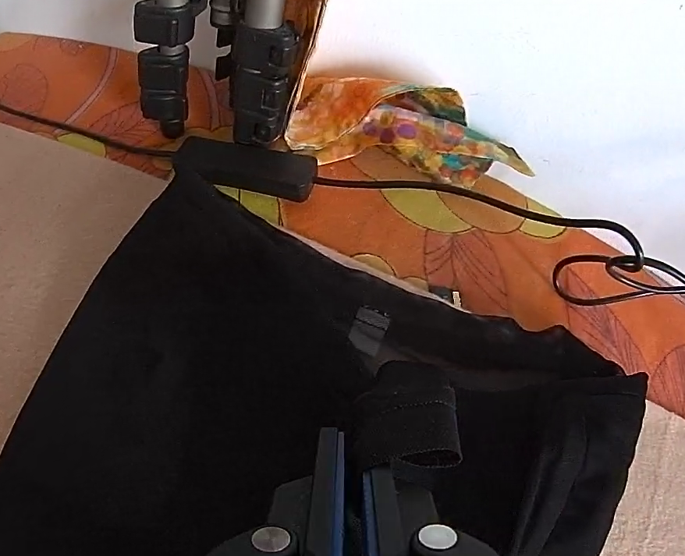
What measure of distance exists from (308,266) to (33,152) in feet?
0.540

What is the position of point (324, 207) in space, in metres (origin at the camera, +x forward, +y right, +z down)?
(0.225, -0.008, -0.033)

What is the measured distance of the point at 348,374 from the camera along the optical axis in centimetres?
16.3

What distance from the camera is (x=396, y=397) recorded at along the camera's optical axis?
110mm

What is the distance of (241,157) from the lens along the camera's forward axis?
0.715ft

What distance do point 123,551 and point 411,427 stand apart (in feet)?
0.320

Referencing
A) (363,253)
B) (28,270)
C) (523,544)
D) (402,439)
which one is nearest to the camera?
(402,439)

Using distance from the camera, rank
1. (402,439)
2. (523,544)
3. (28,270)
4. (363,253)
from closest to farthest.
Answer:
(402,439), (523,544), (28,270), (363,253)

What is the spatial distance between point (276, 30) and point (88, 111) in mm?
138

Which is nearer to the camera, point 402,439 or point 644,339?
point 402,439

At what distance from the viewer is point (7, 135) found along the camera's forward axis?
0.724 feet

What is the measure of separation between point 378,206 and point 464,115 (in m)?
0.063

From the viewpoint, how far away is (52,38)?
27.5cm

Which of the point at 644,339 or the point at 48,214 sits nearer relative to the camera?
the point at 48,214

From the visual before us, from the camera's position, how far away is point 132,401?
0.143m

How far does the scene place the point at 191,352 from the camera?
156 millimetres

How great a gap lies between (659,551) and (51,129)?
1.245 ft

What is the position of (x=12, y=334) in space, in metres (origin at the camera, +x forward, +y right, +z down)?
(0.151, -0.126, 0.018)

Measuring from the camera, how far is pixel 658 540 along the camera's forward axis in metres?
0.160

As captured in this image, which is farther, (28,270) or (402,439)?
(28,270)

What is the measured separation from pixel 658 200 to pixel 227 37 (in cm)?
23.0

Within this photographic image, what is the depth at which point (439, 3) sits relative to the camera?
18.6 centimetres

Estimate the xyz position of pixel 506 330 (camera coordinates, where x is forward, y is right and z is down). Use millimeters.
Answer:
(201, 72, 22)
